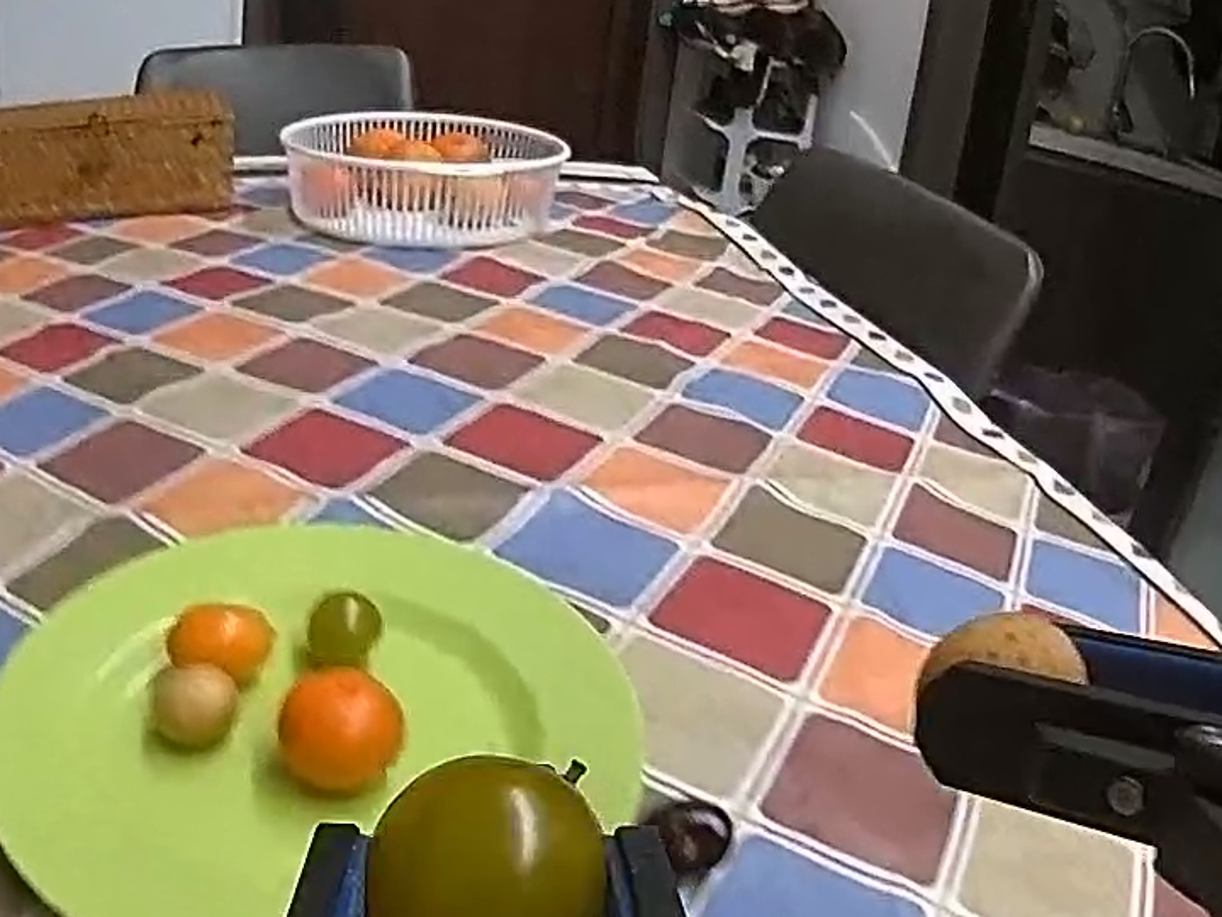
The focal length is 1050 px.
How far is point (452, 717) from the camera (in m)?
0.356
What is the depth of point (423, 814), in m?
0.115
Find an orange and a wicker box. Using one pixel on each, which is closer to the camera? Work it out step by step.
Orange: at (340, 720), depth ≈ 30.8 cm
Wicker box: at (114, 153), depth ≈ 82.8 cm
Compare the depths: 30.8 < 82.8
Answer: orange
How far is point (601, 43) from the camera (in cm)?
223.0
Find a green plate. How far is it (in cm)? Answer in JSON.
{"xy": [160, 849], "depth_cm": 29.3}
